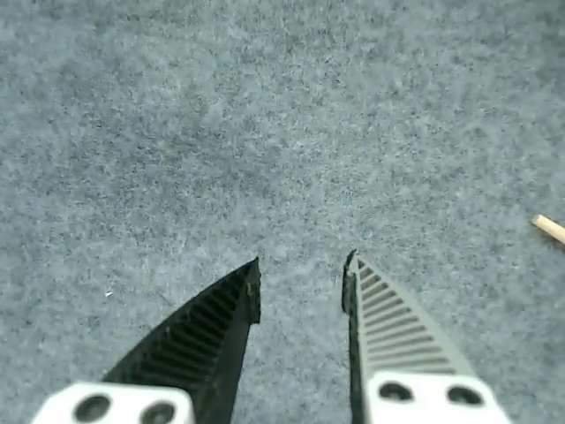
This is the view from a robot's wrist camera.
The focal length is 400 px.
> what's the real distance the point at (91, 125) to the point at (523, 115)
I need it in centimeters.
18.1 centimetres
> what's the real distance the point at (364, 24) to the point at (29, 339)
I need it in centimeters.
20.2 centimetres
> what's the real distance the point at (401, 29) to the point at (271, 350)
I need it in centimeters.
14.4 centimetres
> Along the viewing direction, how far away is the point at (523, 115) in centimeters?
16.0 centimetres
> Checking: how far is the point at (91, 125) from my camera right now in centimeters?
17.5 centimetres
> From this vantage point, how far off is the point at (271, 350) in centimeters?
17.3 centimetres
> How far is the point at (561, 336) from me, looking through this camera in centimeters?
16.4 centimetres
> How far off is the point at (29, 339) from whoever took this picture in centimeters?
18.3 centimetres
